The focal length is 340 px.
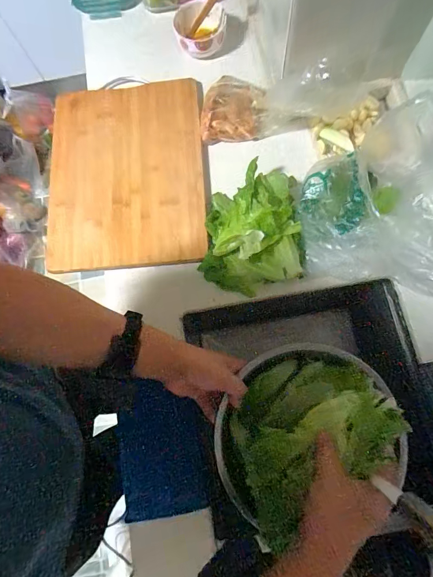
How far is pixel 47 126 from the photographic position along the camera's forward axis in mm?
1612

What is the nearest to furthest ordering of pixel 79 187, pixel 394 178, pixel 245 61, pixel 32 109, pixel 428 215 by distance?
pixel 428 215 < pixel 394 178 < pixel 79 187 < pixel 245 61 < pixel 32 109

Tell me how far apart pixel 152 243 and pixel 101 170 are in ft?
0.633

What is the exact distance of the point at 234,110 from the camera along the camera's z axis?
633 mm

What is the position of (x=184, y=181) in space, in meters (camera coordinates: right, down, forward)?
(-0.061, -0.203, 0.643)

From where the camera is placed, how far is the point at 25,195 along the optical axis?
60.40 inches

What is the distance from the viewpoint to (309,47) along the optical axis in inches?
22.34

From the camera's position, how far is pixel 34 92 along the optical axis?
1.553m

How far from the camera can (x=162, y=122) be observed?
0.681m

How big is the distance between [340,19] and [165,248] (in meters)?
0.456

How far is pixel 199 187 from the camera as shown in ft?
2.107

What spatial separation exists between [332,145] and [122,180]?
404mm

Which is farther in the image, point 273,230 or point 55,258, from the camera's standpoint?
point 55,258

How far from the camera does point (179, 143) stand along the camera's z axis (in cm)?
66.5

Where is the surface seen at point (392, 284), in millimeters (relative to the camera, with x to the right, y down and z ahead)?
(307, -7, 592)

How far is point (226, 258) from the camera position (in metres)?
0.592

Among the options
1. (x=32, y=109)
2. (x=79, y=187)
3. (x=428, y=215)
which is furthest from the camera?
(x=32, y=109)

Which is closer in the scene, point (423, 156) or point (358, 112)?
point (423, 156)

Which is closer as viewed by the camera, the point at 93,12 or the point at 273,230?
the point at 273,230

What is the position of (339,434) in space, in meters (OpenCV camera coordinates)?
(0.154, 0.182, 0.424)

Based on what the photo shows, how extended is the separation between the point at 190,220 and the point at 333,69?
376 mm

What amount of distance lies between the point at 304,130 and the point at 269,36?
244 mm

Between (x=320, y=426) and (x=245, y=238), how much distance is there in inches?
11.98
